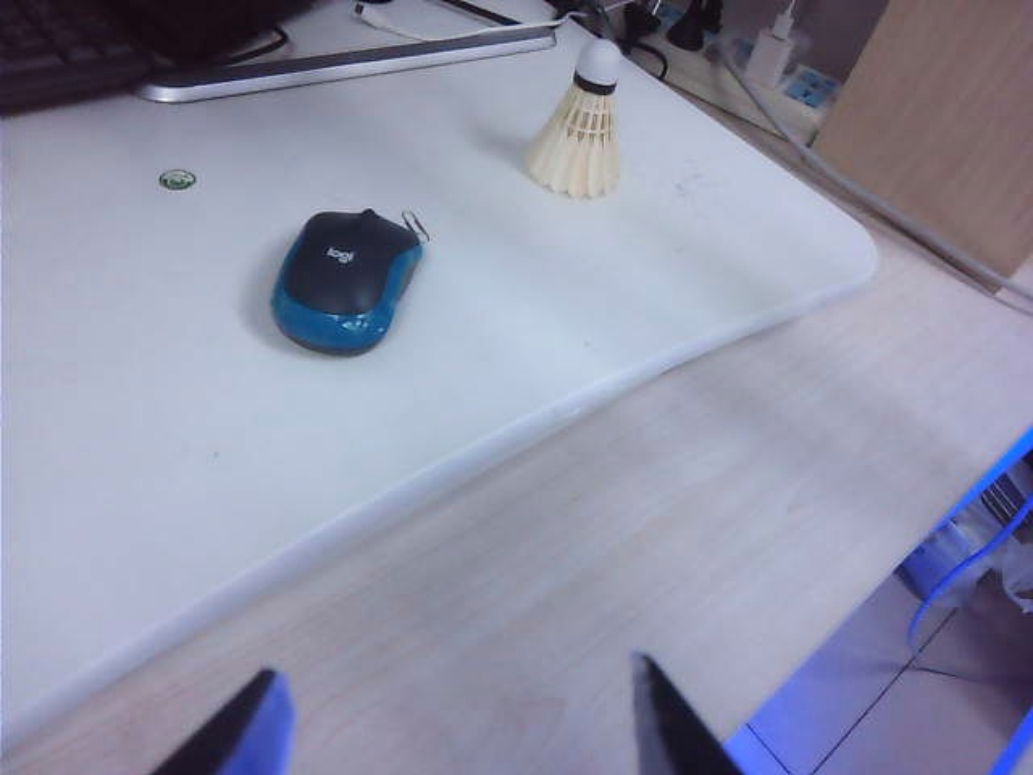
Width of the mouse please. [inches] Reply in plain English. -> Around 2.1 inches across.
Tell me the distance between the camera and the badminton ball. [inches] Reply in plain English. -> Close to 17.7 inches.
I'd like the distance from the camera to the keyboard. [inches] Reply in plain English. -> The camera is 16.0 inches from the keyboard.
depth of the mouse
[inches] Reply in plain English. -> 13.0 inches from the camera.
